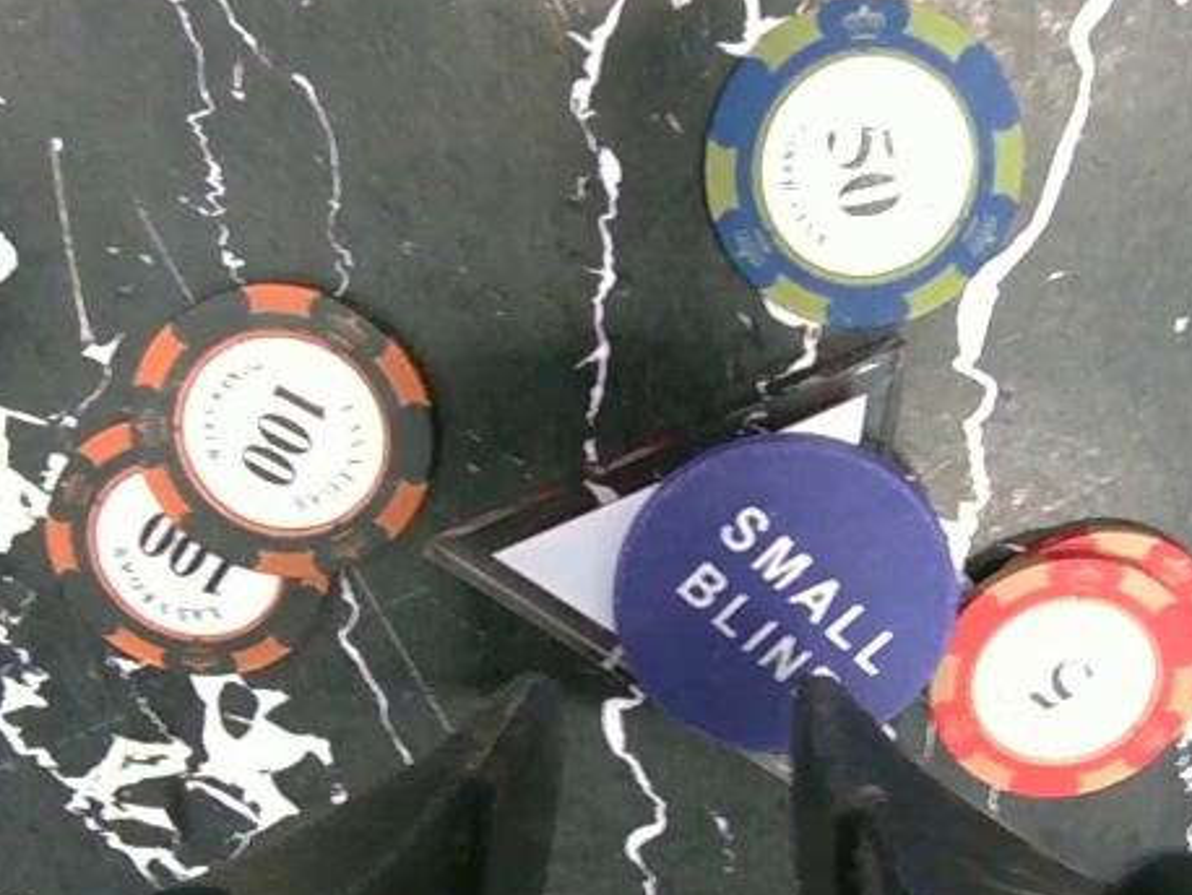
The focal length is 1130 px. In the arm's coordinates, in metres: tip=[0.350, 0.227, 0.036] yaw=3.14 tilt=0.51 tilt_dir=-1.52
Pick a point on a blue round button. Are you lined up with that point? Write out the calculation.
Blue round button: at (784, 581)
Where the gripper would land: (673, 665)
Offset right in the picture ≈ 0.015 m
Offset up in the picture ≈ 0.013 m
Picture right, in the arm's axes = (cos(yaw), sin(yaw)) = (cos(3.14), sin(3.14)) = (-1.000, 0.002)
Picture up, in the arm's axes = (-sin(yaw), cos(yaw)) = (-0.002, -1.000)
Move = offset right × picture right + offset up × picture up = 0.015 × (-1.000, 0.002) + 0.013 × (-0.002, -1.000) = (-0.015, -0.013) m
New position = tip + move = (0.350, 0.227) + (-0.015, -0.013) = (0.335, 0.214) m
Length of the move = √((-0.015)² + (-0.013)²) = 0.01985 m
Lined up (within 0.02 m)? 0.01985 < 0.02, so yes
